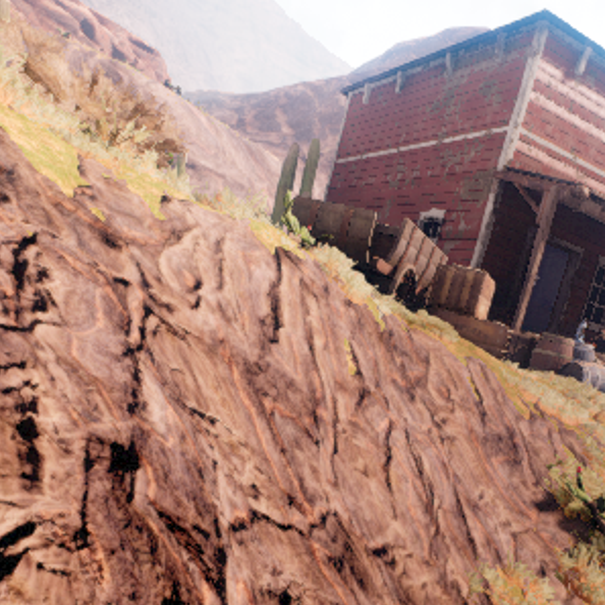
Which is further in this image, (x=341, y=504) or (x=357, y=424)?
(x=357, y=424)

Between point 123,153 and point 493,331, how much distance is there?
553 centimetres

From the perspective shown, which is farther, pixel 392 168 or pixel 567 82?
pixel 392 168

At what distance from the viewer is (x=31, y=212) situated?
296 cm

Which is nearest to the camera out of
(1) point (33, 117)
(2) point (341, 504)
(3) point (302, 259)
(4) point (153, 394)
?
(4) point (153, 394)

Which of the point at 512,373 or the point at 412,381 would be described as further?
the point at 512,373

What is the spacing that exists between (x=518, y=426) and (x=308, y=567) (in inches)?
168

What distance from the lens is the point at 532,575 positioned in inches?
173

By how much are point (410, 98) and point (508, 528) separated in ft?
49.7

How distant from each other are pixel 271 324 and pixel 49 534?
271 cm

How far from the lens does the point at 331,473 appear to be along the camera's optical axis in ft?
12.2

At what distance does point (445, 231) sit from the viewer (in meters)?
15.6

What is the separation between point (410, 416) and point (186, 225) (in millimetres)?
2297

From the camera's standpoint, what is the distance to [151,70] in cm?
5830

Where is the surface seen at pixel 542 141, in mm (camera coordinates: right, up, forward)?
(5183, 3268, 14728)

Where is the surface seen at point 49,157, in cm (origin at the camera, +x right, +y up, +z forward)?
(-132, 71, 375)

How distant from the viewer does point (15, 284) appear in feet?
7.59

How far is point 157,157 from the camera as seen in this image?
4896mm

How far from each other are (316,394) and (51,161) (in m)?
1.98

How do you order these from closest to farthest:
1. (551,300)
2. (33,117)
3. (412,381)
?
(33,117), (412,381), (551,300)

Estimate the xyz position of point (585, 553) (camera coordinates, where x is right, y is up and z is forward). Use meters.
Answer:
(2.34, -2.06, 4.96)

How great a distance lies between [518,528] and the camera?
508 cm

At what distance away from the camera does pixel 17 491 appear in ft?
5.03
